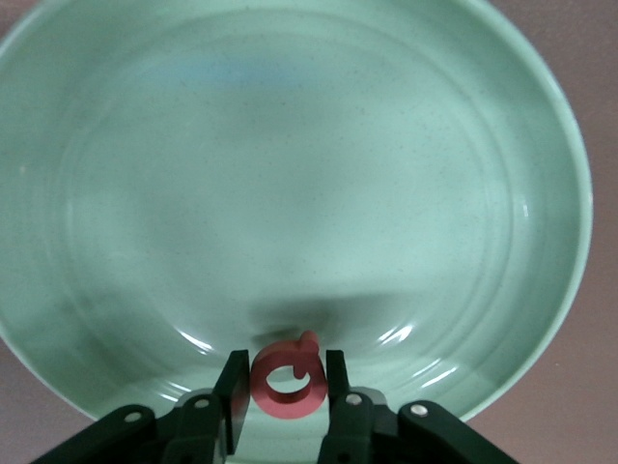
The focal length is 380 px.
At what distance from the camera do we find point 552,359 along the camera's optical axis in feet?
0.572

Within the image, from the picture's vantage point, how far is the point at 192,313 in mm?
154

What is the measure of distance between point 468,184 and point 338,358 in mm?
82

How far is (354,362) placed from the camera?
0.548ft

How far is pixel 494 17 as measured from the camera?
84 millimetres

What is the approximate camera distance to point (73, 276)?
0.138 meters

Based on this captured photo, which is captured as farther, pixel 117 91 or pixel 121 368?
pixel 121 368

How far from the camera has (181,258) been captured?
0.465 ft

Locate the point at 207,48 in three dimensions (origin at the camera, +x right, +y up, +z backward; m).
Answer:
(-0.030, 0.053, -0.106)

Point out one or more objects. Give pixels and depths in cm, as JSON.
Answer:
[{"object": "plate", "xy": [289, 173], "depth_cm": 12.6}, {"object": "red letter", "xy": [285, 377], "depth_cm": 16.6}]

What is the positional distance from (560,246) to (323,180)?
7.9 centimetres

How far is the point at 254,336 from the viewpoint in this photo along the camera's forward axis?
16.0cm

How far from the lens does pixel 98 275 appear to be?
142 millimetres

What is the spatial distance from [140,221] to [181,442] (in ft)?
0.249

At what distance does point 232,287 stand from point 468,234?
0.302ft

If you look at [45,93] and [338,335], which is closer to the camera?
[45,93]

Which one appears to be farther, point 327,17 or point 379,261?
point 379,261

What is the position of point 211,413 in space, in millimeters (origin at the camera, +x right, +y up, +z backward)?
(-30, -54, -111)
